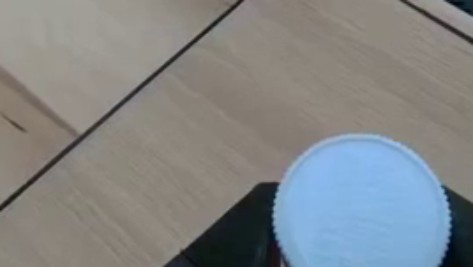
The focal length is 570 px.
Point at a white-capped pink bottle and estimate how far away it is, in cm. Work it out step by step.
Location: (360, 227)
Opposite edges: (280, 258), (450, 215)
Size in pixels = sqrt((450 - 280)^2 + (258 - 215)^2) = 175 px
Real size: about 2.5 cm
Depth = focal length * real size / size in pixels = 570 * 2.5 / 175 = 8.1 cm
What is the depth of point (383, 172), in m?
0.087
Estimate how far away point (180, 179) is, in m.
0.155
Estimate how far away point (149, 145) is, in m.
0.160
